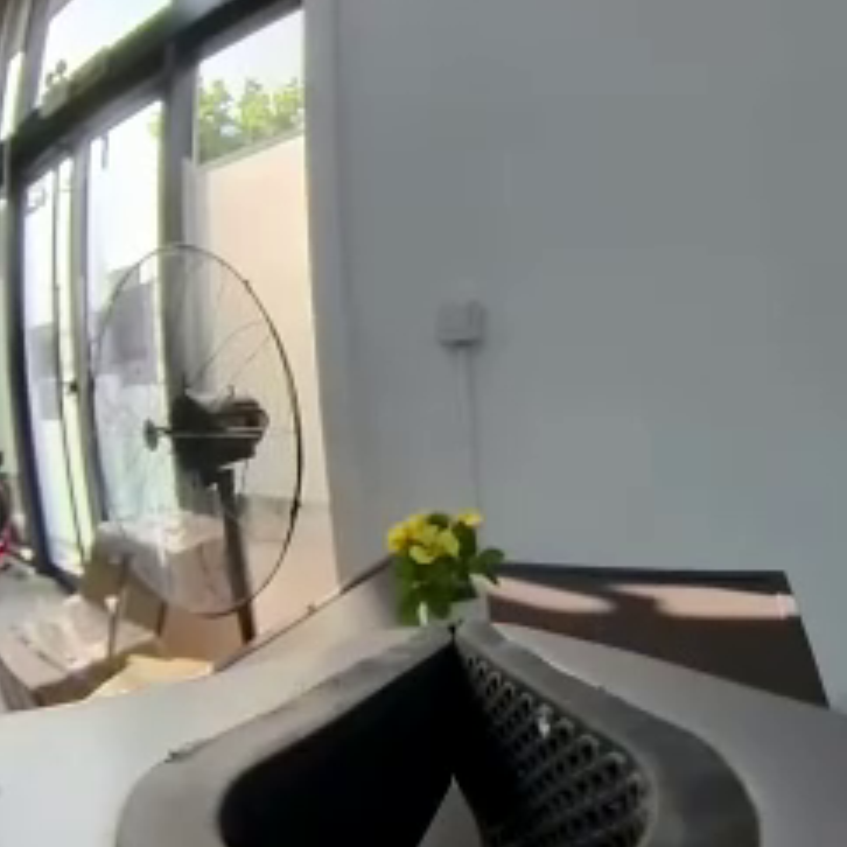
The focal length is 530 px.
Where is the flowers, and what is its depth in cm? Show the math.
Pixel: (432, 561)
Endpoints: (394, 573), (501, 555)
Apparent size = √((501 − 394)² + (573 − 555)²) = 109 px
True size ≈ 11.2 cm
Depth = focal length × true size ÷ apparent size = 530 × 11.2 ÷ 109 = 54.5 cm
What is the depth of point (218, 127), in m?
1.844
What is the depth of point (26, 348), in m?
2.526
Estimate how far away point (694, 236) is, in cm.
88.3
